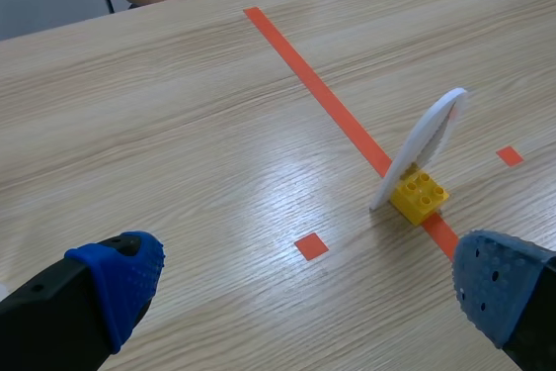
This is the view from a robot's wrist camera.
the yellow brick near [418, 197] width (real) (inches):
1.4
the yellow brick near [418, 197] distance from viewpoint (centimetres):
30.6
